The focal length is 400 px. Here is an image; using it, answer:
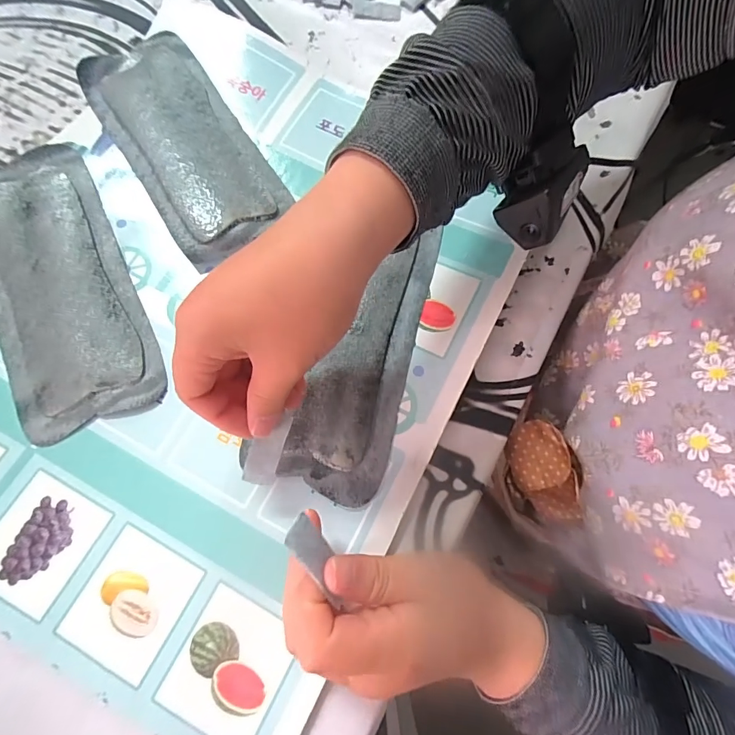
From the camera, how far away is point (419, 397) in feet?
0.909

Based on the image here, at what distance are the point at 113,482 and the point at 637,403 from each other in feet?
1.092

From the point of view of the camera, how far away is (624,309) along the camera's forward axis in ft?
0.864

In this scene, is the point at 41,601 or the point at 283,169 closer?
the point at 41,601

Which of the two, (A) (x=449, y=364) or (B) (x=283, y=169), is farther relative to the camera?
(B) (x=283, y=169)

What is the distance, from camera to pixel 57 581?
9.61 inches

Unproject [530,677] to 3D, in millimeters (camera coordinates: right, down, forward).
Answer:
(86, 163, 211)

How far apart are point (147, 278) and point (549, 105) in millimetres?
293

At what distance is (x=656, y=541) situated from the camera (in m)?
0.213

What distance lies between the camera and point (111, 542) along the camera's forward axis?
25.1 centimetres

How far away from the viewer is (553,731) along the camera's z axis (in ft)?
0.696

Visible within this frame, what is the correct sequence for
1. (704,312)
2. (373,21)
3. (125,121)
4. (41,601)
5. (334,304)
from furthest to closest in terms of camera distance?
1. (373,21)
2. (125,121)
3. (41,601)
4. (704,312)
5. (334,304)

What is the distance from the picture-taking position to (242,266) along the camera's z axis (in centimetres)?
17.6

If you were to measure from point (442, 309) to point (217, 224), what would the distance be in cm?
18.4

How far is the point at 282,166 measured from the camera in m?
0.340

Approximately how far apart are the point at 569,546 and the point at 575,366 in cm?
15.7

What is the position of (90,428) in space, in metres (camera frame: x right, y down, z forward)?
(-0.189, 0.042, 0.273)

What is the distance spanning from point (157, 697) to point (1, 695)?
3.56 inches

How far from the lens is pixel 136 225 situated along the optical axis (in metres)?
0.321

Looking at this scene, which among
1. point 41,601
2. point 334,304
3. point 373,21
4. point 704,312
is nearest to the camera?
point 334,304

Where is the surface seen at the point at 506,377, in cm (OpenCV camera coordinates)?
(10.1, 0.7, 29.1)

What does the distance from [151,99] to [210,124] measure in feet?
0.187
